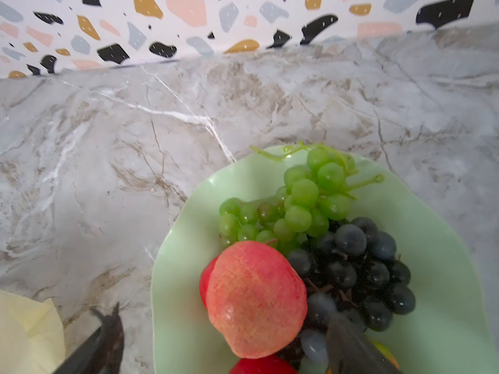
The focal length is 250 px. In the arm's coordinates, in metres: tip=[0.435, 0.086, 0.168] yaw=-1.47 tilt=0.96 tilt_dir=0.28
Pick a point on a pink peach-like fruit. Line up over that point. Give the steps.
Pink peach-like fruit: at (254, 300)
Where the gripper would land: (244, 327)
Offset right in the picture ~ 0.006 m
Offset up in the picture ~ 0.011 m
Picture right, in the arm's axes = (cos(yaw), sin(yaw)) = (cos(-1.47), sin(-1.47)) = (0.101, -0.995)
Picture up, in the arm's axes = (-sin(yaw), cos(yaw)) = (0.995, 0.101)
Move = offset right * picture right + offset up * picture up = 0.006 * (0.101, -0.995) + 0.011 * (0.995, 0.101) = (0.012, -0.005) m
Goal = tip + move = (0.435, 0.086) + (0.012, -0.005) = (0.447, 0.081) m
Distance to move = sqrt(0.012**2 + (-0.005)**2) = 0.013 m
Lined up before moving (within 0.02 m)? 0.013 < 0.02, so yes
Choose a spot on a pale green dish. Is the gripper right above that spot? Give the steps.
Pale green dish: at (180, 272)
Where the gripper would land: (244, 327)
Offset right in the picture ~ -0.066 m
Offset up in the picture ~ 0.038 m
Picture right, in the arm's axes = (cos(yaw), sin(yaw)) = (cos(-1.47), sin(-1.47)) = (0.101, -0.995)
Picture up, in the arm's axes = (-sin(yaw), cos(yaw)) = (0.995, 0.101)
Move = offset right * picture right + offset up * picture up = -0.066 * (0.101, -0.995) + 0.038 * (0.995, 0.101) = (0.031, 0.070) m
Goal = tip + move = (0.435, 0.086) + (0.031, 0.070) = (0.466, 0.156) m
Distance to move = sqrt(0.031**2 + 0.070**2) = 0.077 m
Lined up (within 0.02 m)? 0.077 >= 0.02, so no
